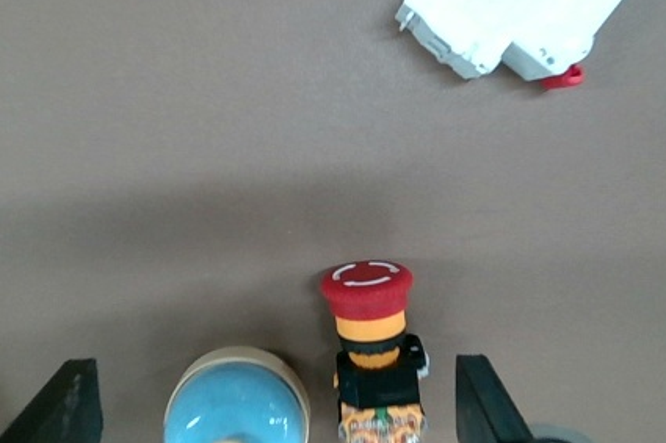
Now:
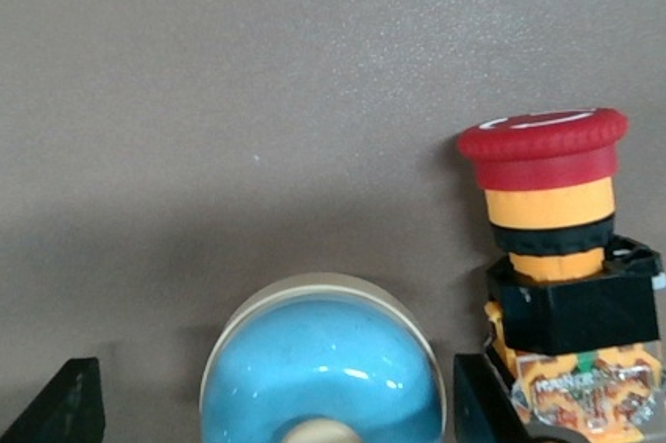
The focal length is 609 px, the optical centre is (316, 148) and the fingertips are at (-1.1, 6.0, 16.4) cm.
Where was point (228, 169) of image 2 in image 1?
[190, 281]
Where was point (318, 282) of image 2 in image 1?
[239, 355]
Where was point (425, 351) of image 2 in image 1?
[292, 401]
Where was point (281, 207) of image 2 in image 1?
[221, 307]
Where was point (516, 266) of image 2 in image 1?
[349, 356]
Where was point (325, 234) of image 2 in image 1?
[245, 322]
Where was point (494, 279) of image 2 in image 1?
[337, 361]
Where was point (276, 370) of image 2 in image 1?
[209, 407]
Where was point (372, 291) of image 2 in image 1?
[269, 361]
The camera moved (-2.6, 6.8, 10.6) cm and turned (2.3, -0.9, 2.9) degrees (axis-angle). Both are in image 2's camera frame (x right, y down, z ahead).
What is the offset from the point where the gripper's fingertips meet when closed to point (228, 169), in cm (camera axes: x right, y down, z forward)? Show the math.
Match in image 1: (190, 281)
Lens distortion: small
Corrected for the turn = (190, 281) rotated by (-2.3, 0.9, -2.9) degrees = (206, 312)
Disparity in y = 312 - 169 = 143 px
Pixels from centre = 312 - 148 = 164 px
Depth = (focal length × move down - pixels from centre × move ahead) / disparity = (609 × 6.8 - 164 × 10.6) / 143 = (4141.2 - 1738.4) / 143 = 2402.8 / 143 = 16.8 cm
Right of the camera = (x - centre x) × depth / focal length = (228 - 316) × 16.8 / 609 = -2.4 cm
Down from the camera = (y - centre y) × depth / focal length = (169 - 148) × 16.8 / 609 = 0.6 cm
Offset = (right, down, depth) - fingertips = (-2.4, 0.6, 16.8) - (-1.1, 6.0, 16.4) = (-1.3, -5.4, 0.4) cm
Would closing now pinch that exact spot? no
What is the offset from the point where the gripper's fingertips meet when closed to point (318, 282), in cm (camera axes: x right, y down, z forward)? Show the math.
Match in image 1: (239, 355)
Lens distortion: small
Corrected for the turn = (239, 355) rotated by (-2.3, 0.9, -2.9) degrees = (259, 386)
Disparity in y = 386 - 282 = 104 px
Pixels from centre = 386 - 148 = 238 px
Depth = (focal length × move down - pixels from centre × move ahead) / disparity = (609 × 6.8 - 238 × 10.6) / 104 = (4141.2 - 2522.8) / 104 = 1618.4 / 104 = 15.6 cm
Right of the camera = (x - centre x) × depth / focal length = (318 - 316) × 15.6 / 609 = 0.1 cm
Down from the camera = (y - centre y) × depth / focal length = (282 - 148) × 15.6 / 609 = 3.4 cm
Offset = (right, down, depth) - fingertips = (0.1, 3.4, 15.6) - (-1.1, 6.0, 16.4) = (1.2, -2.6, -0.8) cm
Would closing now pinch that exact spot? no
